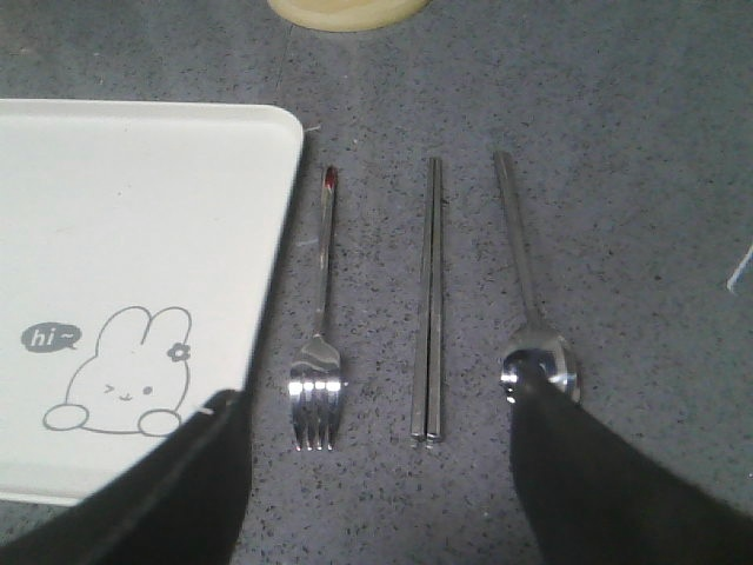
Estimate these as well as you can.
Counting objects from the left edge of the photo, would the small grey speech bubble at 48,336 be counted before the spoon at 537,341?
Yes
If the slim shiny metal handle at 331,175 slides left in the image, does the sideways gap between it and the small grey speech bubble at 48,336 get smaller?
Yes
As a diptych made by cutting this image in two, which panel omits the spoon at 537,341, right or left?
Left
